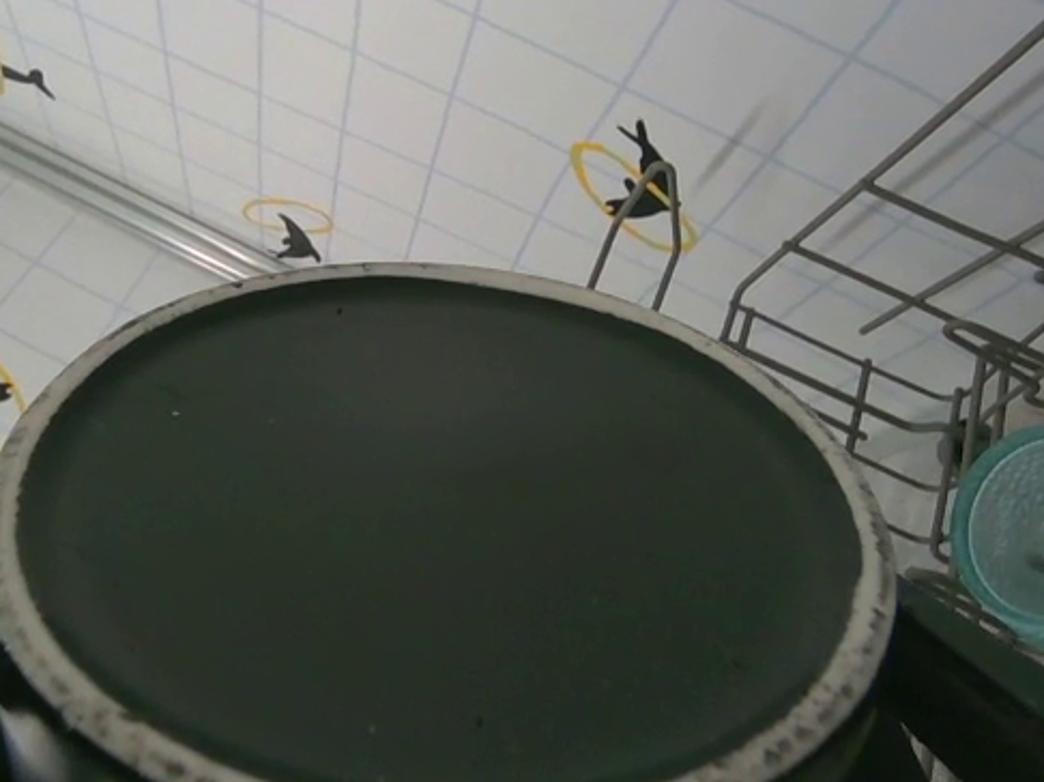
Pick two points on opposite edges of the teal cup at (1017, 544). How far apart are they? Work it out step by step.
Physical size ~ 5.1 cm
Endpoints: (1017, 432), (1017, 632)
Size in pixels = 632 - 432 = 200 px
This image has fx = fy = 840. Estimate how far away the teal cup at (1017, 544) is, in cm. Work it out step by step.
Depth = focal length * physical size / size in pixels = 840 * 5.1 / 200 = 21.4 cm
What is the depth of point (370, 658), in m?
0.060
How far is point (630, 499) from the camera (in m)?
0.077
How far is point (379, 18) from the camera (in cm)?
51.7
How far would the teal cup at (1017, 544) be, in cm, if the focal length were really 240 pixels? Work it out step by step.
Depth = focal length * physical size / size in pixels = 240 * 5.1 / 200 = 6.1 cm
